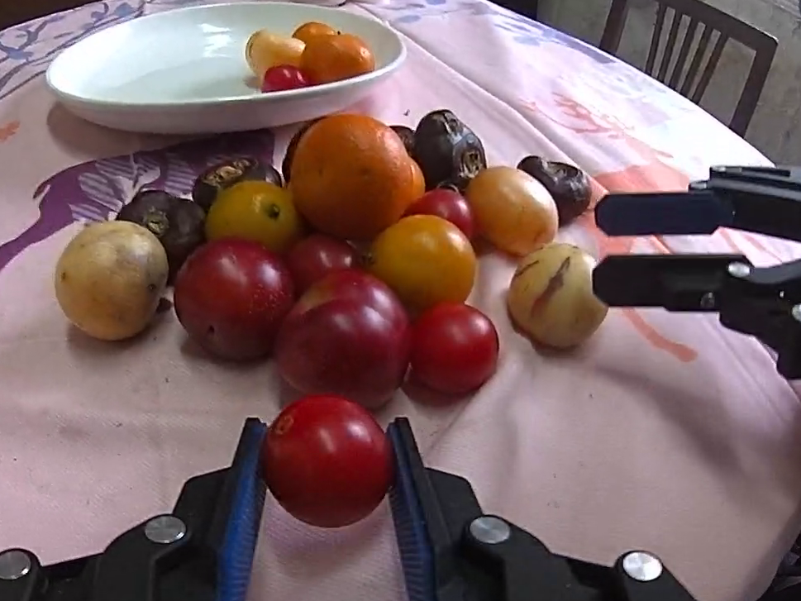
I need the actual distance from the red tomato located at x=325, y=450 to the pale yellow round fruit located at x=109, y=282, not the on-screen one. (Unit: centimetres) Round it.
9 centimetres
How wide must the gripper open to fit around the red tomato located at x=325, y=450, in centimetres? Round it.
3 centimetres
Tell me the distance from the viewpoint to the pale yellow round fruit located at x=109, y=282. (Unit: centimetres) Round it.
15 centimetres
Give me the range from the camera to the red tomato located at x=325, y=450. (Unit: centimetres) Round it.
10 centimetres
